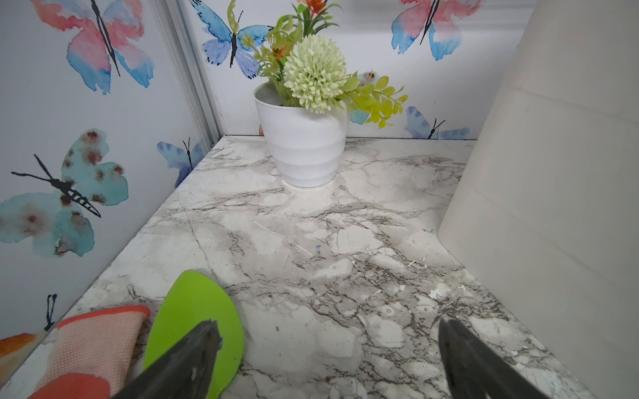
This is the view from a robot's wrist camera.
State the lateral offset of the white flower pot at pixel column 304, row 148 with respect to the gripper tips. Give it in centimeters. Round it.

left by 2

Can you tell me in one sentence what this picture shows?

A marble-patterned surface with a white pot of flowers at the back, in front of walls decorated with butterflies.

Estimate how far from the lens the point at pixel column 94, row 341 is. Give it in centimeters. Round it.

17

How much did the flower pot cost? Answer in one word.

Unknown

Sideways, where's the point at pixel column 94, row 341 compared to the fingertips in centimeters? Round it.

left by 18

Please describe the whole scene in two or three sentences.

A white and grey marble-patterned surface sits in a corner between pale walls covered with colourful butterflies. A pot of flowers and leaves stands at the back, and a large plain white shape fills the right side. At the lower left are a bright green leaf-shaped piece and a pink textured item with an orange-red edge, while dark blurry gripper tips show at the bottom.

